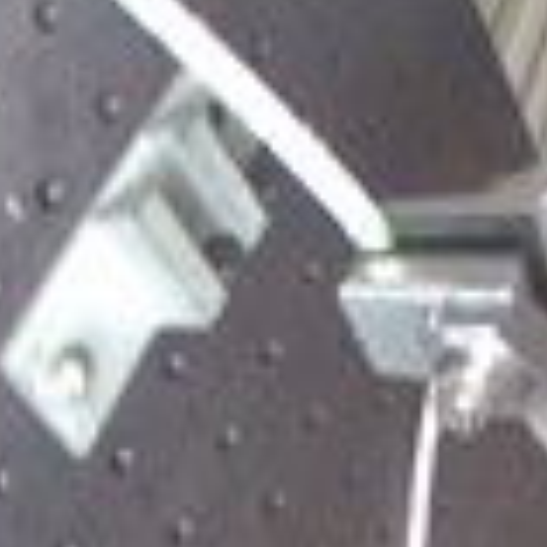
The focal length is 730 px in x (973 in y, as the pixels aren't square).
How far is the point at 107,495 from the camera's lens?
0.18m

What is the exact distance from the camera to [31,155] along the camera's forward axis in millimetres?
172

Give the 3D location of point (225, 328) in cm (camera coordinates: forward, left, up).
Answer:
(21.0, 1.4, -1.2)

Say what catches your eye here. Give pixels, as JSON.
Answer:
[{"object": "cable", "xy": [204, 58]}]

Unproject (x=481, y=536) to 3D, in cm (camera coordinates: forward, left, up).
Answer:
(29.4, -8.9, -8.3)

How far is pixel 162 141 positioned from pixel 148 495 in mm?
71

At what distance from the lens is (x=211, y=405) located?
8.10 inches

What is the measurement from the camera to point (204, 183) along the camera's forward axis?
17.7cm

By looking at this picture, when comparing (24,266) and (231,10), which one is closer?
(24,266)

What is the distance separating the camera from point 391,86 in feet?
0.86

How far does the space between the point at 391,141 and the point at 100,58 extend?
116 millimetres

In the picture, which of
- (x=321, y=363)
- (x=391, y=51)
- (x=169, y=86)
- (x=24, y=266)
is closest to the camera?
(x=24, y=266)

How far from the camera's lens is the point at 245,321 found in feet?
0.70

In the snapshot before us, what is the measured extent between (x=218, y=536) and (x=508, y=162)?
0.613ft

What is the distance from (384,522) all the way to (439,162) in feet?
0.35

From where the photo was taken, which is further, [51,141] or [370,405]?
[370,405]

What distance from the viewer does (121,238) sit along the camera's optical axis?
0.563 ft

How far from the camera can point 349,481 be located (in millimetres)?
243
